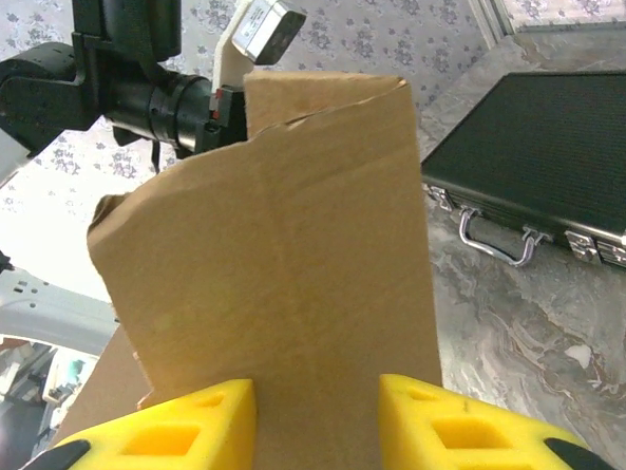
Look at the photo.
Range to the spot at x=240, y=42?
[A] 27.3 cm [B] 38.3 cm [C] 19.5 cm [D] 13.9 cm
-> A
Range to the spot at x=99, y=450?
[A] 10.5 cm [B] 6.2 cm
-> B
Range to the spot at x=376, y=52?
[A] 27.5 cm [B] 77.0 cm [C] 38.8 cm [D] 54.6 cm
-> B
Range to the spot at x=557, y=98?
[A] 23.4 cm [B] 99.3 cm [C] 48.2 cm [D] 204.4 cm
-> C
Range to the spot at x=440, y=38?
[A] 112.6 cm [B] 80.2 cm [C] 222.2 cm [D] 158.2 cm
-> B
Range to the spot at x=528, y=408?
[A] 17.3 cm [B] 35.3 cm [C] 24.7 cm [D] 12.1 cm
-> B
